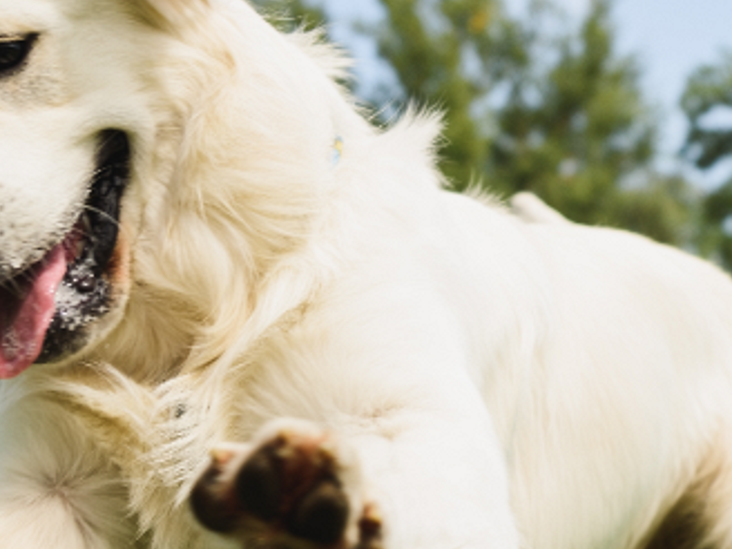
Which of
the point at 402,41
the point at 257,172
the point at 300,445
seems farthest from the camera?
the point at 402,41

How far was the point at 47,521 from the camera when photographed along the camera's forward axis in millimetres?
2722

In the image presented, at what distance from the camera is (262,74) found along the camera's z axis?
2.90 m

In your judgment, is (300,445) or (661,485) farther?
(661,485)

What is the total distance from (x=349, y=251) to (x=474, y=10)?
40.3 meters

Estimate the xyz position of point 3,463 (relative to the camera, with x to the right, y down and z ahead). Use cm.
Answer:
(-71, 38, 281)

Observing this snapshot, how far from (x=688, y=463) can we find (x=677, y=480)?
2.8 inches

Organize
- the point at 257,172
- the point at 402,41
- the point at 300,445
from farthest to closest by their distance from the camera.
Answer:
the point at 402,41 → the point at 257,172 → the point at 300,445

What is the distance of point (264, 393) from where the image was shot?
258 centimetres

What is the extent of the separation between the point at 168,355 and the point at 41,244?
36 cm

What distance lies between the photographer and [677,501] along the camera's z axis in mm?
4007

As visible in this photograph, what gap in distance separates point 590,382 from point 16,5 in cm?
161

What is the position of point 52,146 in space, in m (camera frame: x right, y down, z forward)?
(-0.57, -0.24, 2.64)

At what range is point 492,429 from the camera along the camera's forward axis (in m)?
2.59

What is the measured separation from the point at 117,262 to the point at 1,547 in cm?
59

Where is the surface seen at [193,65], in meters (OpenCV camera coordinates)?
(-0.33, -0.42, 2.82)

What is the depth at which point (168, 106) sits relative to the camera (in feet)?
9.14

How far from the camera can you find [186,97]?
280cm

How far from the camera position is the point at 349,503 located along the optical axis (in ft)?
6.27

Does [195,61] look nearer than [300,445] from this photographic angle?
No

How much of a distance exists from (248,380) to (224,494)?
744mm

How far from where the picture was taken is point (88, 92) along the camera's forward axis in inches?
107
